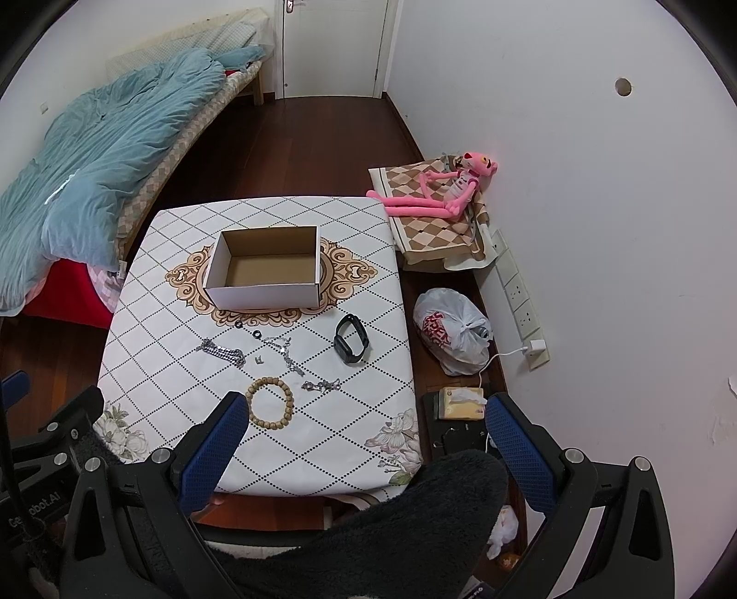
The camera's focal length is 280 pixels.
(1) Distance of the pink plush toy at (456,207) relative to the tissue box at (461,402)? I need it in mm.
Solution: 577
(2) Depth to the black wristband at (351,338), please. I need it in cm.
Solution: 43.8
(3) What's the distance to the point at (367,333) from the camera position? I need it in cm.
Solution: 44.5
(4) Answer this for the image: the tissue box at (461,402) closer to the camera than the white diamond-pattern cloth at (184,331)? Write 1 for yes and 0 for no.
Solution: 0
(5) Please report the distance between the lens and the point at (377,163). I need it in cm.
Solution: 141.6
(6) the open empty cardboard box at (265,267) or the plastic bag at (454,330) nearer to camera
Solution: open empty cardboard box
